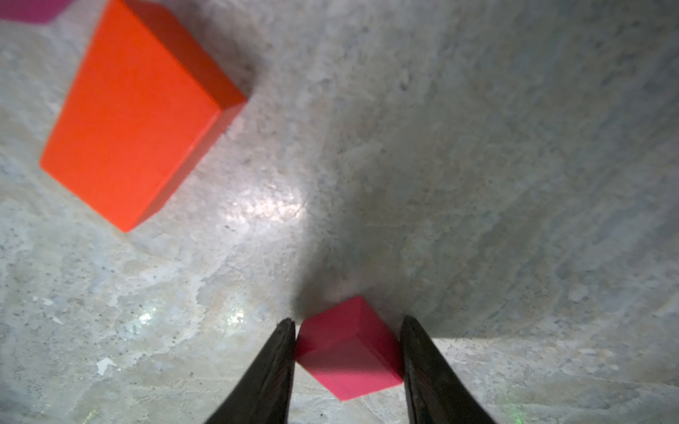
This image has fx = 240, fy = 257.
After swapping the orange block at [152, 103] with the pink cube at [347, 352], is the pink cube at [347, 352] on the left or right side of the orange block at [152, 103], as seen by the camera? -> left
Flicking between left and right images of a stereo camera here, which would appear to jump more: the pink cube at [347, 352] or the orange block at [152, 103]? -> the orange block
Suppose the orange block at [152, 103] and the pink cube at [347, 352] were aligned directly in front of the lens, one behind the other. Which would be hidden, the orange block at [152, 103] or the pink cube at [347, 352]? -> the pink cube
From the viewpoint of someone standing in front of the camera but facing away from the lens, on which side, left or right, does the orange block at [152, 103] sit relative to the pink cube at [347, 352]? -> left
